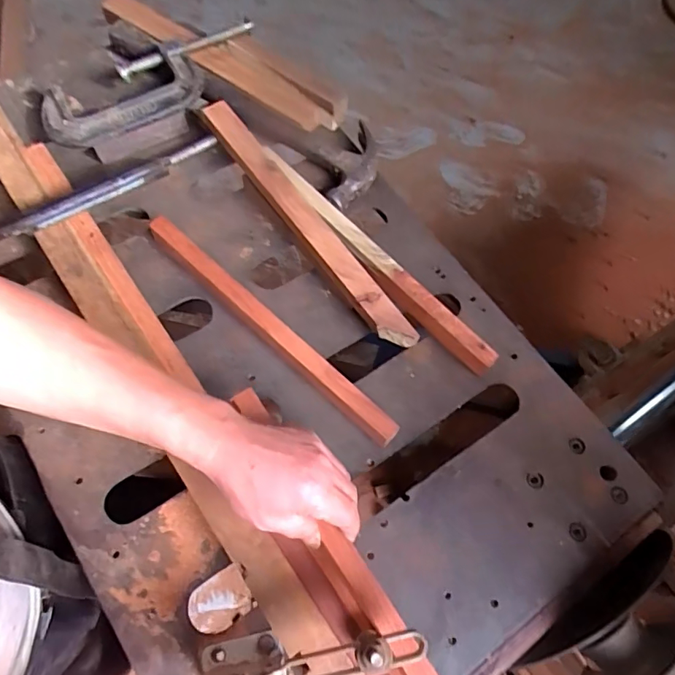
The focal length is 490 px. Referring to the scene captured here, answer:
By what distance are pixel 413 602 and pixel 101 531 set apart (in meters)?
0.300

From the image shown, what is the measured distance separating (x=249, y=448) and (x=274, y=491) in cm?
3.7

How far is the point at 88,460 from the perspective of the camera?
0.475 metres

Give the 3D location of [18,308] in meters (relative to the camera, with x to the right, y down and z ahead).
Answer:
(-0.218, -0.018, 0.349)

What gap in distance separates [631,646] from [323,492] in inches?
15.06

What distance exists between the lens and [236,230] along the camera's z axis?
0.614 m

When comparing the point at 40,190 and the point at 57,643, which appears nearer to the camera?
the point at 57,643

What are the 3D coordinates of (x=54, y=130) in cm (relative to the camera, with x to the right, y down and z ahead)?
(-33.0, -23.8, 61.7)

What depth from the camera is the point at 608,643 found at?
0.463 m

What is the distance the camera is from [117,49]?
0.703 metres

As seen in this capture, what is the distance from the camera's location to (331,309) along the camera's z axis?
57.0cm

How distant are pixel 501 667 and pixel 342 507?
0.732 ft

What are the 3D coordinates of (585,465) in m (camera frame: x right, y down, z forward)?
(0.268, 0.140, 0.504)

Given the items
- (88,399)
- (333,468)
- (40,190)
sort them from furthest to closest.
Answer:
1. (40,190)
2. (333,468)
3. (88,399)

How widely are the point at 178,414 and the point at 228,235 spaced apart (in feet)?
1.013

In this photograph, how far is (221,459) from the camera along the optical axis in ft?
1.189

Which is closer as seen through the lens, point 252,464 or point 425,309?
point 252,464

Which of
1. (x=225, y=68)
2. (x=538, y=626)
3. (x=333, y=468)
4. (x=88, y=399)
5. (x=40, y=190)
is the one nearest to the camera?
(x=88, y=399)

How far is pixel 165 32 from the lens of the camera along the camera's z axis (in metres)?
0.716

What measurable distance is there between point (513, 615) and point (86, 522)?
410 millimetres

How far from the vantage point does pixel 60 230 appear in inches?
21.58

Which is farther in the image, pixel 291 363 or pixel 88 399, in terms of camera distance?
pixel 291 363

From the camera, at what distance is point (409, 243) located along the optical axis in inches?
25.20
